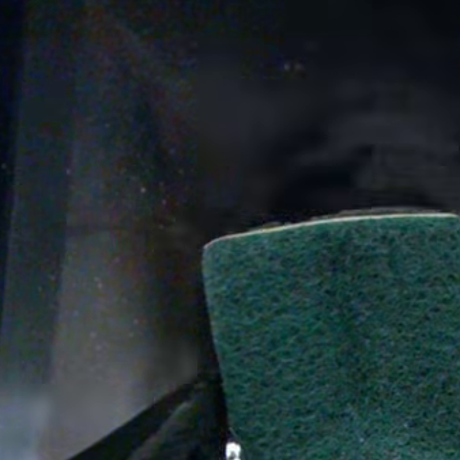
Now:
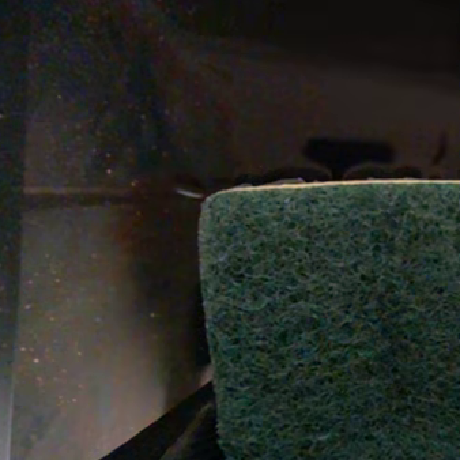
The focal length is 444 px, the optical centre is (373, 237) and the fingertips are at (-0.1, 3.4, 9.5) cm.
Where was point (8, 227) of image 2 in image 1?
[56, 251]
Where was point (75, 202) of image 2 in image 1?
[106, 229]
